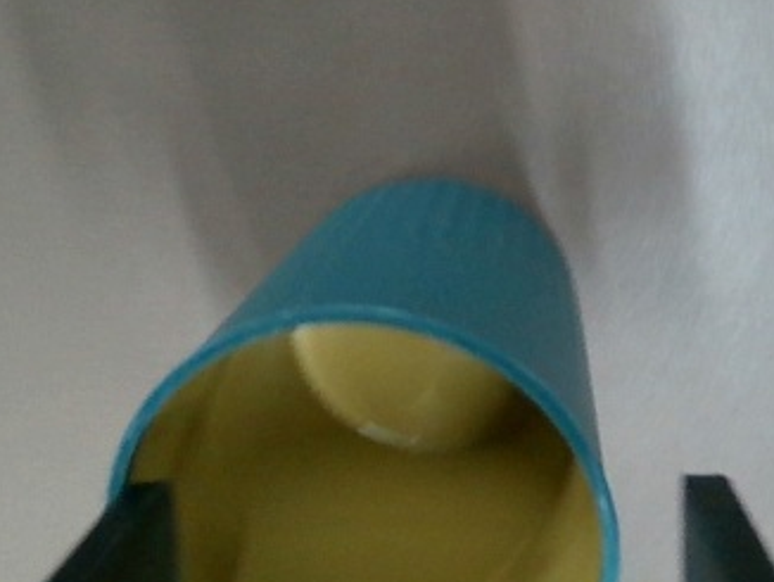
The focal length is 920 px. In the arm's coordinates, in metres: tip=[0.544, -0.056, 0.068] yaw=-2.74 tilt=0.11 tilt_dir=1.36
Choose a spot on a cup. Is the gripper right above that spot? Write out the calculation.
Cup: at (376, 447)
Going straight down, the gripper lands at: (458, 362)
Offset right in the picture ≈ -0.020 m
Offset up in the picture ≈ -0.018 m
Picture right, in the arm's axes = (cos(yaw), sin(yaw)) = (cos(-2.74), sin(-2.74)) = (-0.920, -0.391)
Picture up, in the arm's axes = (-sin(yaw), cos(yaw)) = (0.391, -0.920)
Move = offset right × picture right + offset up × picture up = -0.020 × (-0.920, -0.391) + (-0.018) × (0.391, -0.920) = (0.011, 0.024) m
New position = tip + move = (0.544, -0.056) + (0.011, 0.024) = (0.555, -0.032) m
Distance to move = √(0.011² + 0.024²) = 0.026 m
Lined up (within 0.02 m)? 0.026 ≥ 0.02, so no
